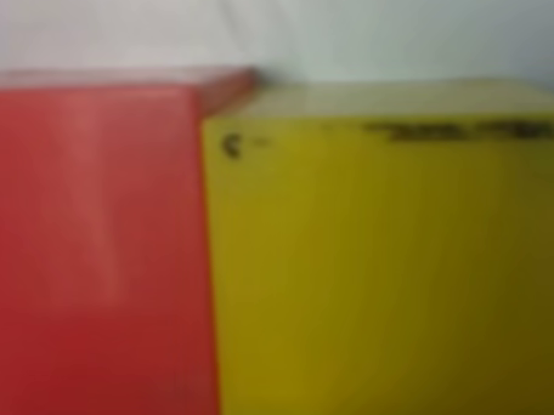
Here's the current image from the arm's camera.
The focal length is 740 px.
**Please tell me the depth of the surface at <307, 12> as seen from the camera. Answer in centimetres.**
10.5

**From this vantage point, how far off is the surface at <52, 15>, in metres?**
0.108

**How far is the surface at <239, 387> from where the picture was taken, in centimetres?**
7.7

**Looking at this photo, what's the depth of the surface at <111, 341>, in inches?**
3.1

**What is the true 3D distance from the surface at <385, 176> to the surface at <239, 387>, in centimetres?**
2.7

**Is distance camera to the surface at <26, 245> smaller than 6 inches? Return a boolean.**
true

